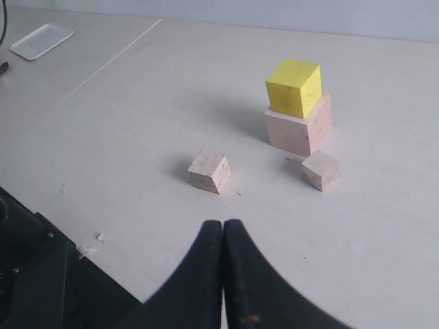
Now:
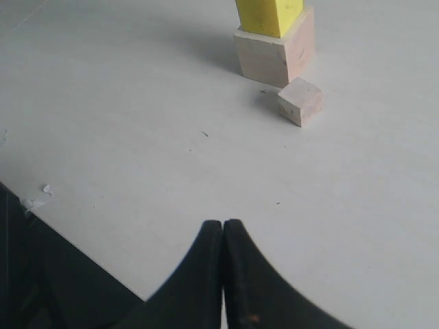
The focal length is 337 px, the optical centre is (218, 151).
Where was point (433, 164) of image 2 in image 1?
[436, 228]
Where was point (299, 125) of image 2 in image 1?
[320, 190]
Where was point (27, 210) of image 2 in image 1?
[82, 256]
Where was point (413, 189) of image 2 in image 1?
[420, 250]
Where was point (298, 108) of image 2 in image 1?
[320, 176]
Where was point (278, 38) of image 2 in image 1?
[301, 118]
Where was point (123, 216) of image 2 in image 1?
[167, 264]
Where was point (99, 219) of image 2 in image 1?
[146, 266]
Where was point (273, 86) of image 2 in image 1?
[296, 154]
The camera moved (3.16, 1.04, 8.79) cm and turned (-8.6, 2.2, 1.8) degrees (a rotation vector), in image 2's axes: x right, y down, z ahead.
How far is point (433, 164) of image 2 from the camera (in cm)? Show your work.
In image 1: (436, 228)
Lens distortion: small
Corrected for the turn = (436, 228) rotated by (8.6, -2.2, -1.8) degrees = (415, 169)
Parallax in x = 415 - 433 = -18 px
Pixels from centre = 415 - 218 = 197 px
Depth = (focal length * move right - pixels from centre * move ahead) / parallax = (337 * 3.16 - 197 * 8.79) / (-18) = (1064.92 - 1731.63) / (-18) = -666.71 / (-18) = 37.0 cm
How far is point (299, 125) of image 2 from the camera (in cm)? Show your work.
In image 1: (320, 190)
Lens distortion: small
Corrected for the turn = (320, 190) rotated by (8.6, -2.2, -1.8) degrees = (306, 136)
Parallax in y = 136 - 125 = 11 px
Pixels from centre = 136 - 151 = -15 px
Depth = (focal length * move down - pixels from centre * move ahead) / parallax = (337 * 1.04 - (-15) * 8.79) / 11 = (350.48 - (-131.85)) / 11 = 482.33 / 11 = 43.8 cm
